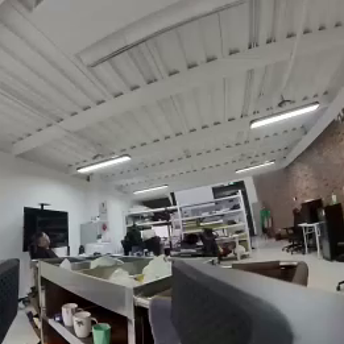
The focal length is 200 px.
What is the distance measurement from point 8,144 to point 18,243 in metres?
1.952

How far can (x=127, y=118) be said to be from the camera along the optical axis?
3.093 metres

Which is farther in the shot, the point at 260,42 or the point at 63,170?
the point at 63,170

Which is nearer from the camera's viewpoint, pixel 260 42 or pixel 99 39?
pixel 99 39

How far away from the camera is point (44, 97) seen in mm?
2068

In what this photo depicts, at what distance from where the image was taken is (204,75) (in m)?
2.351

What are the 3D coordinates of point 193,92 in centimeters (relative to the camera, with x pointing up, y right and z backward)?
(112.8, 34.7, -288.1)

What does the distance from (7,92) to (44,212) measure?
7.600 ft

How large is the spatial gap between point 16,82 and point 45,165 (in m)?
2.640

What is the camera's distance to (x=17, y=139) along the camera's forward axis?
110.02 inches

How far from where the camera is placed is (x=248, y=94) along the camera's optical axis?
326.3 cm

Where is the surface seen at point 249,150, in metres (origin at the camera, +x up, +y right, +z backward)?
(0.517, 2.020, -5.374)

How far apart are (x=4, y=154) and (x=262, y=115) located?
203.60 inches

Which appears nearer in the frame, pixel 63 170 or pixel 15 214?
pixel 15 214

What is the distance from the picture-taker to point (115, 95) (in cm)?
248.8

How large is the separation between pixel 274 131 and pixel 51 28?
517.2 centimetres

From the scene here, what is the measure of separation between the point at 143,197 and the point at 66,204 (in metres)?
2.096

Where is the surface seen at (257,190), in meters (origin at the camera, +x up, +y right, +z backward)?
(-0.559, 2.610, -6.325)

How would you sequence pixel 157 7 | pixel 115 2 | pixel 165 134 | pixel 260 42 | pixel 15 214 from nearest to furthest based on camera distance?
pixel 115 2, pixel 157 7, pixel 260 42, pixel 15 214, pixel 165 134

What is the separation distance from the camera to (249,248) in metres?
5.989

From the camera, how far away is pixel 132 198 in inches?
217.96

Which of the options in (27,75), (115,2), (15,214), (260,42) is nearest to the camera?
(115,2)

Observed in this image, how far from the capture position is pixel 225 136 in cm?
463.4
